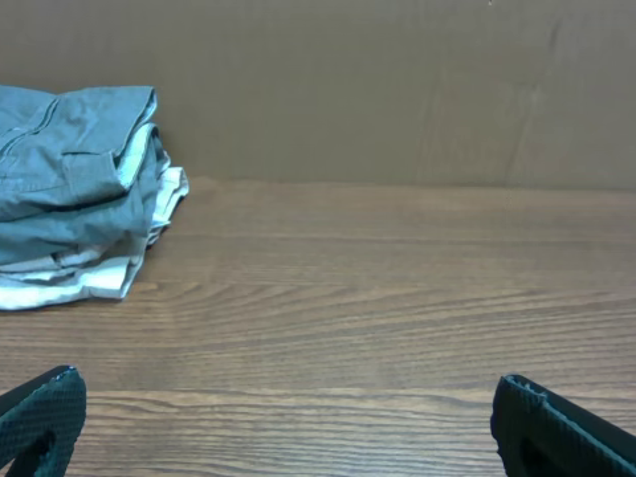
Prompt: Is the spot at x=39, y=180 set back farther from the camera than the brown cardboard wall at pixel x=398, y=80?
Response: Nope.

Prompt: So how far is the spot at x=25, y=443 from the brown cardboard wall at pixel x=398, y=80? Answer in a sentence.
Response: The distance is about 56.3 centimeters.

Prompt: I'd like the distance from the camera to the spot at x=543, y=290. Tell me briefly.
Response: Approximately 43.6 centimeters.

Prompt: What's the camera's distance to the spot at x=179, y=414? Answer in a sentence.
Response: I'd say 27.3 centimeters.

